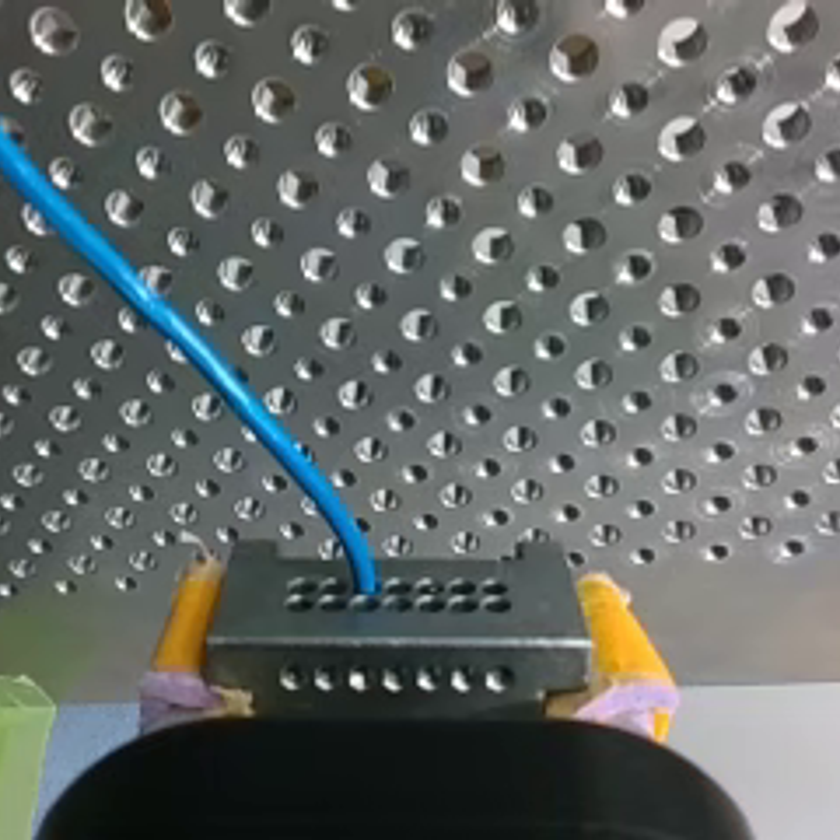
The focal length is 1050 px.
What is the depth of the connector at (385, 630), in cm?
11.3
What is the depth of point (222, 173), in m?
0.228
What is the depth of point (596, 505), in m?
0.291
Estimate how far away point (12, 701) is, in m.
0.390
